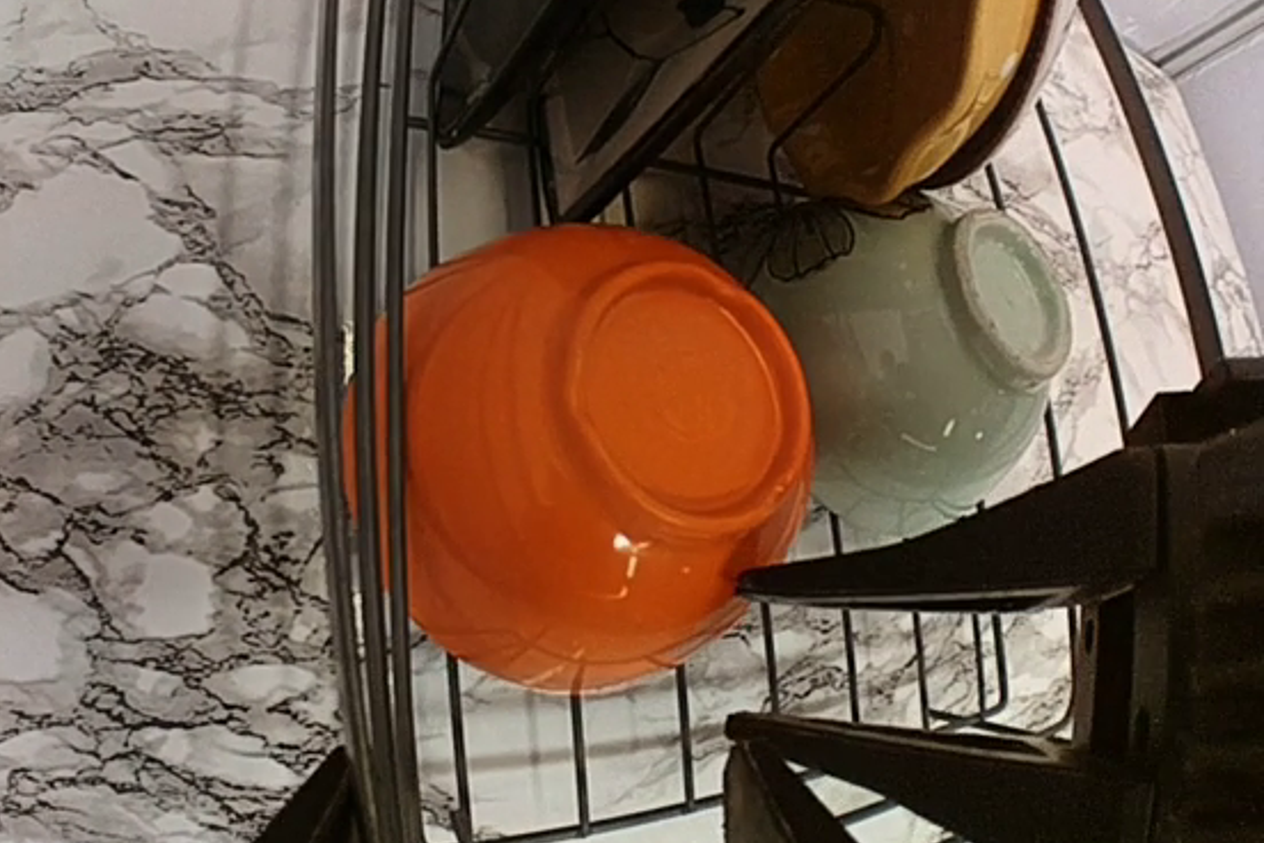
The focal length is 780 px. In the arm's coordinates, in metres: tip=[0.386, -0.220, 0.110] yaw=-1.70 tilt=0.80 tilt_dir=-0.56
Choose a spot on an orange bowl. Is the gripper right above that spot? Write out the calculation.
Orange bowl: at (610, 411)
Where the gripper would land: (403, 702)
Gap right in the picture ≈ 0.024 m
Gap up in the picture ≈ 0.060 m
Picture right, in the arm's axes = (cos(yaw), sin(yaw)) = (cos(-1.70), sin(-1.70)) = (-0.129, -0.992)
Picture up, in the arm's axes = (-sin(yaw), cos(yaw)) = (0.992, -0.129)
Move = gap right · picture right + gap up · picture up = 0.024 · (-0.129, -0.992) + 0.060 · (0.992, -0.129) = (0.056, -0.032) m
Target = tip + move = (0.386, -0.220) + (0.056, -0.032) = (0.442, -0.252) m
Length of the move = √(0.056² + (-0.032)²) = 0.064 m
Lined up (within 0.02 m)? 0.064 ≥ 0.02, so no
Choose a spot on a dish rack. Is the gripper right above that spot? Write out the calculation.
Dish rack: at (390, 159)
Where the gripper would land: (403, 702)
Gap right in the picture ≈ -0.008 m
Gap up in the picture ≈ 0.150 m
Picture right, in the arm's axes = (cos(yaw), sin(yaw)) = (cos(-1.70), sin(-1.70)) = (-0.129, -0.992)
Picture up, in the arm's axes = (-sin(yaw), cos(yaw)) = (0.992, -0.129)
Move = gap right · picture right + gap up · picture up = -0.008 · (-0.129, -0.992) + 0.150 · (0.992, -0.129) = (0.150, -0.011) m
Target = tip + move = (0.386, -0.220) + (0.150, -0.011) = (0.536, -0.231) m
Length of the move = √(0.150² + (-0.011)²) = 0.150 m
Lined up (within 0.02 m)? 0.150 ≥ 0.02, so no
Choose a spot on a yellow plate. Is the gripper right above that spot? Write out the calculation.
Yellow plate: at (960, 30)
Where the gripper would land: (403, 702)
Gap right in the picture ≈ 0.087 m
Gap up in the picture ≈ 0.134 m
Picture right, in the arm's axes = (cos(yaw), sin(yaw)) = (cos(-1.70), sin(-1.70)) = (-0.129, -0.992)
Picture up, in the arm's axes = (-sin(yaw), cos(yaw)) = (0.992, -0.129)
Move = gap right · picture right + gap up · picture up = 0.087 · (-0.129, -0.992) + 0.134 · (0.992, -0.129) = (0.122, -0.104) m
Target = tip + move = (0.386, -0.220) + (0.122, -0.104) = (0.508, -0.324) m
Length of the move = √(0.122² + (-0.104)²) = 0.160 m
Lined up (within 0.02 m)? 0.160 ≥ 0.02, so no
